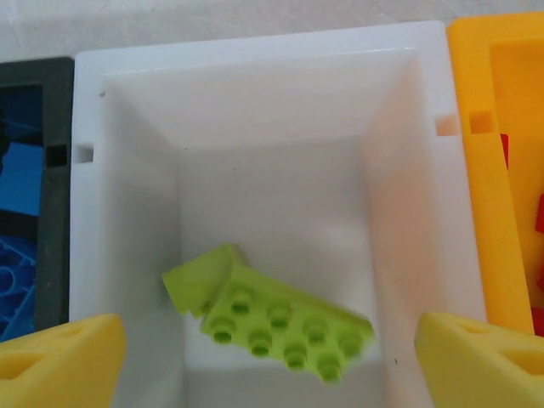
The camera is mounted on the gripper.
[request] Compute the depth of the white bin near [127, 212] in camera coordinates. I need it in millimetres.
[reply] Looks like 117 millimetres.
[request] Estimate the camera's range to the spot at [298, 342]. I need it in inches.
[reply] It's 5.0 inches away.
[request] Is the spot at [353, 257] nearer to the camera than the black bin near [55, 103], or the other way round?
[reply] The black bin near [55, 103], I think.
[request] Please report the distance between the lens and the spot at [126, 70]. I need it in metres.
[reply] I'd say 0.104 metres.
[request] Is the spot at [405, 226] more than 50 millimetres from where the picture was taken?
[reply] yes
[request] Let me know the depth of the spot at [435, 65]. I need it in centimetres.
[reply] Estimated at 9.9 centimetres.
